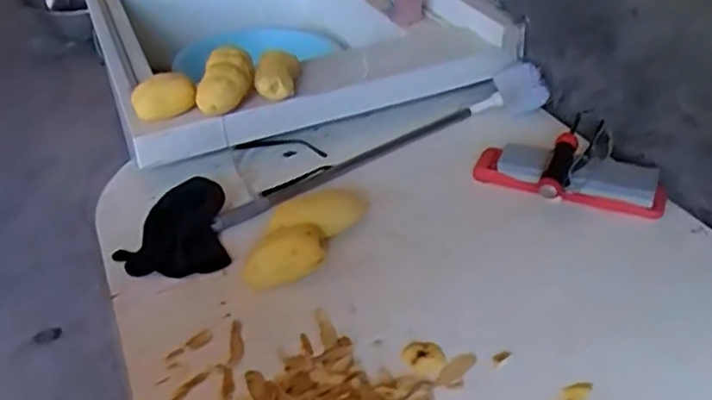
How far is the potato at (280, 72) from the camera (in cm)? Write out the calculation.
Endpoints: (277, 49), (277, 101)
Actual size ≈ 7.4 cm
Apparent size = 101 − 49 = 52 px
Focal length ≈ 680 px
Depth = focal length × actual size ÷ apparent size = 680 × 7.4 ÷ 52 = 96.8 cm
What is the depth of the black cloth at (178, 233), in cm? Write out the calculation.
Endpoints: (111, 258), (231, 259)
Actual size ≈ 15.3 cm
Apparent size = √((231 − 111)² + (259 − 258)²) = 120 px
Depth = focal length × actual size ÷ apparent size = 680 × 15.3 ÷ 120 = 86.7 cm
